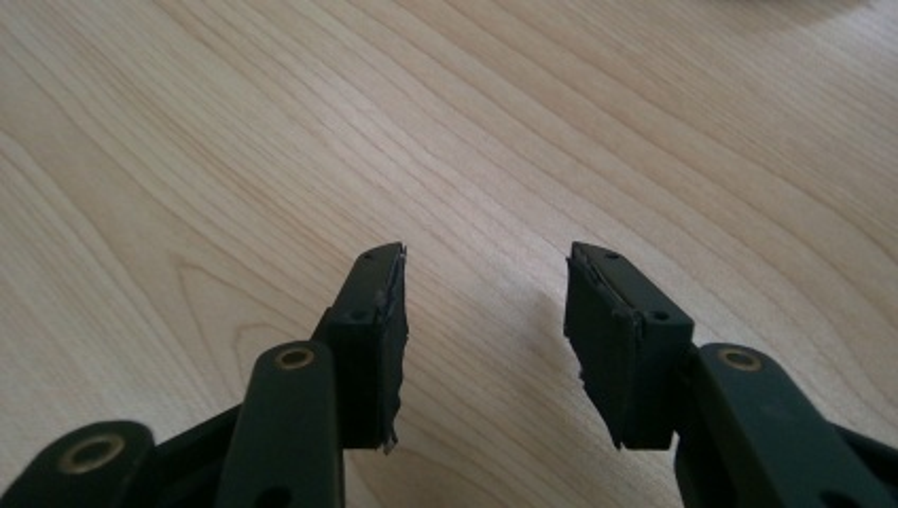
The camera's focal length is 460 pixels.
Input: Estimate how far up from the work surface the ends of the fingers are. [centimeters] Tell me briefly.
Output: The tips are 1.8 cm up.
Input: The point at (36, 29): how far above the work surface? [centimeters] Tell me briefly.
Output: It's 0.0 cm up.
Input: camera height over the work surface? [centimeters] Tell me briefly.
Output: It's 12.8 cm up.
